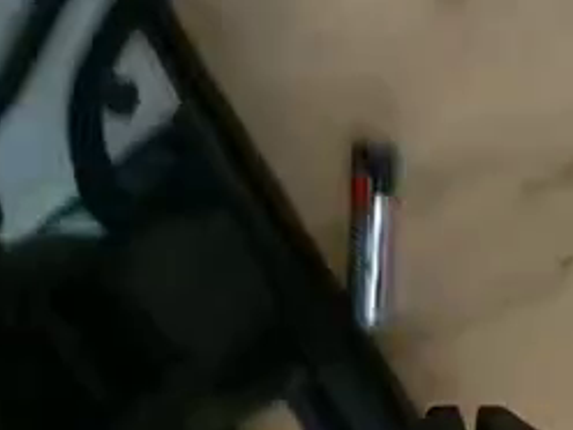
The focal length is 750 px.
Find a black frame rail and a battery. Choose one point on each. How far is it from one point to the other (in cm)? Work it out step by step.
Black frame rail: at (257, 230), depth ≈ 16.8 cm
Battery: at (370, 236), depth ≈ 16.6 cm
Gap in the image plane ≈ 2.5 cm
Depth gap = 16.8 - 16.6 = 0.2 cm
Total distance = √(gap in the image plane² + depth gap²) = √(2.5² + 0.2²) = 2.5 cm
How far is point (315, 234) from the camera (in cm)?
17.2
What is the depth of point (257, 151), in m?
0.170
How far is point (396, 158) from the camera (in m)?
0.159
